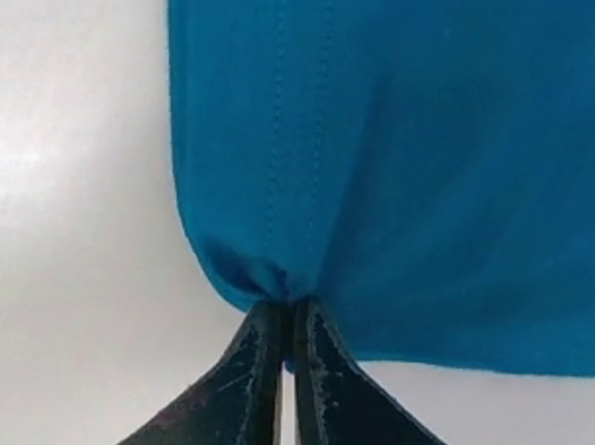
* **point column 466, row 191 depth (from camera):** 140 mm
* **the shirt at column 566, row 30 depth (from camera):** 128 mm
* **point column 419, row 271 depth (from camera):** 148 mm
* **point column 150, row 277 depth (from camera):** 145 mm
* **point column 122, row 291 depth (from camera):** 146 mm
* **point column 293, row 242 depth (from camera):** 143 mm
